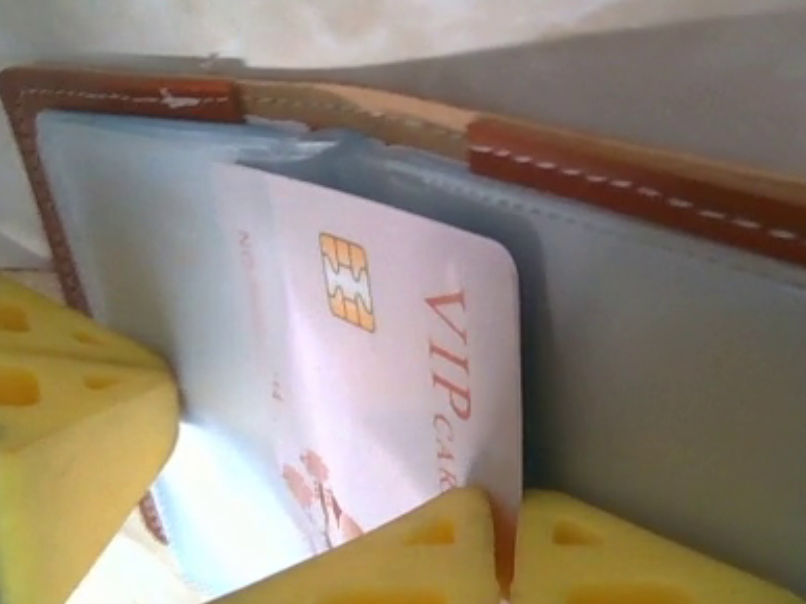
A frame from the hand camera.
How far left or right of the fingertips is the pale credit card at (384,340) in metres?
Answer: 0.015 m left
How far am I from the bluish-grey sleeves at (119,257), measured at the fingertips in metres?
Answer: 0.081 m
